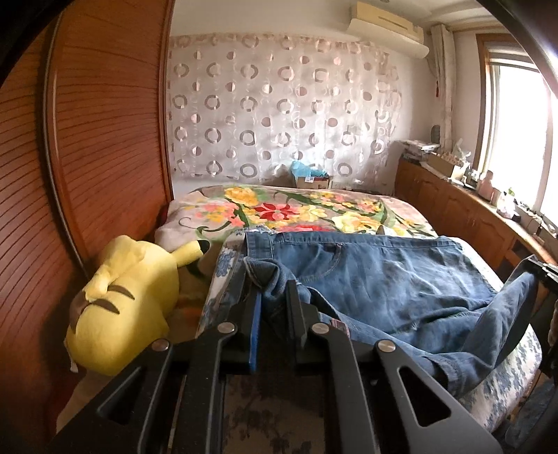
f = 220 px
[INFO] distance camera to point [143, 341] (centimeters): 31.8
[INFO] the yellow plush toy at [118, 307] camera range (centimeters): 30.5
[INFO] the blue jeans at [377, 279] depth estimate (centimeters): 32.0
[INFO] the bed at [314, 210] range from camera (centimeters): 115.2
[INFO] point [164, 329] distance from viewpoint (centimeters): 40.7
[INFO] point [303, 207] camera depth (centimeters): 116.9
